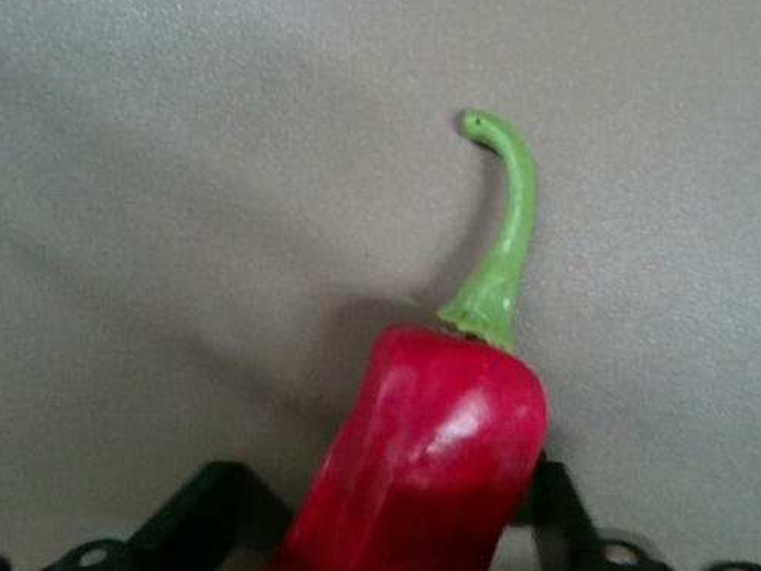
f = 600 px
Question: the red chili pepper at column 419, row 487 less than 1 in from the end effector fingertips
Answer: no

